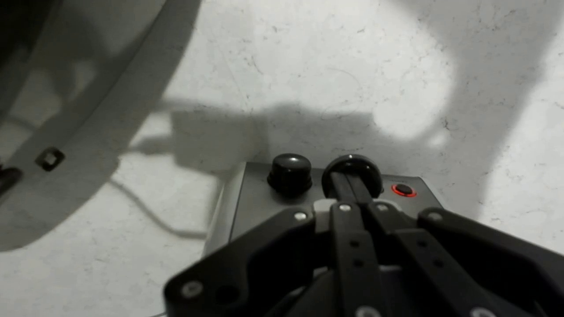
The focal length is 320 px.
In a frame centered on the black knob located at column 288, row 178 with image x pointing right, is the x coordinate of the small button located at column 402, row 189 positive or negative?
positive

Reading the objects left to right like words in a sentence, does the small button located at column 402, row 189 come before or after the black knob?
after

